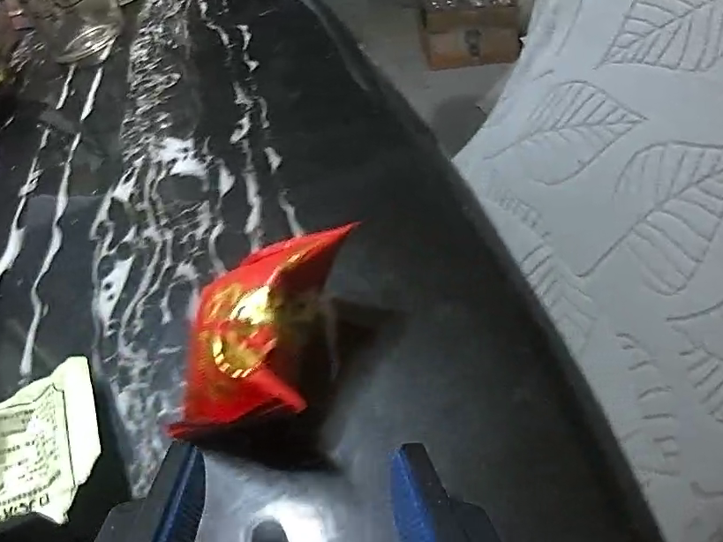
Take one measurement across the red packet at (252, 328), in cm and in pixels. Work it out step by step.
Physical span ≈ 3.2 cm
Opposite edges: (196, 313), (304, 342)
Apparent span = √((304 − 196)² + (342 − 313)²) = 112 px
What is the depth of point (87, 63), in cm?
39.1
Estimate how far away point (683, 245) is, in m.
0.290
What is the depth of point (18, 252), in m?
0.250
